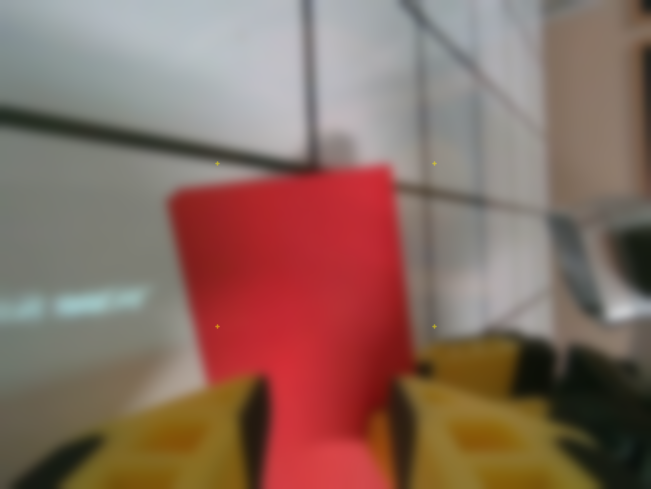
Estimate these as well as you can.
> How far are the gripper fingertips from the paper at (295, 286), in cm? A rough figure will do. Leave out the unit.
4
